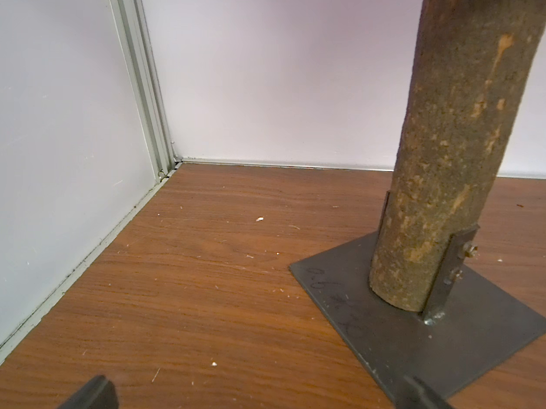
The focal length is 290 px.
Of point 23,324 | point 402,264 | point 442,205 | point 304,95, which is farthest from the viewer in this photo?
point 304,95

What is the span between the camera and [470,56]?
15.4 centimetres

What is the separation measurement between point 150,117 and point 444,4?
39.3cm

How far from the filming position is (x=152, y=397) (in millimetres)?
188

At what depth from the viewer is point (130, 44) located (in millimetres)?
397

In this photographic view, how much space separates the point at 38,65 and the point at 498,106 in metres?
0.37

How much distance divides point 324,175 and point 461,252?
23.8 centimetres

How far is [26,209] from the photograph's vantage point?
10.19 inches

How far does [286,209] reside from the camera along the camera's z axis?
1.196 feet

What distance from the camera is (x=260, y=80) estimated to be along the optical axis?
45.5cm

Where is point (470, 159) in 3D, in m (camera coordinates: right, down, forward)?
(0.109, -0.023, 0.173)

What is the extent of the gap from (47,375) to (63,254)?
125mm

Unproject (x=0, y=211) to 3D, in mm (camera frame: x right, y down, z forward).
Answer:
(-238, 5, 237)

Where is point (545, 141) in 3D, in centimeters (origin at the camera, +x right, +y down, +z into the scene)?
(36.1, -7.8, 42.2)

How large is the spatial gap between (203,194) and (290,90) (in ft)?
0.65

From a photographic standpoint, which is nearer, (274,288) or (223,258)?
(274,288)

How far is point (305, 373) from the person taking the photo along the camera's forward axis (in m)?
0.20

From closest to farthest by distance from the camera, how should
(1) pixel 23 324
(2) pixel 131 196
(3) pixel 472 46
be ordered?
(3) pixel 472 46 → (1) pixel 23 324 → (2) pixel 131 196

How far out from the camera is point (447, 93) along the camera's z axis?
16.5cm

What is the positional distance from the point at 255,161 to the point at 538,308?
389 millimetres

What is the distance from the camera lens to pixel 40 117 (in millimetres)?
276

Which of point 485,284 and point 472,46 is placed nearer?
point 472,46
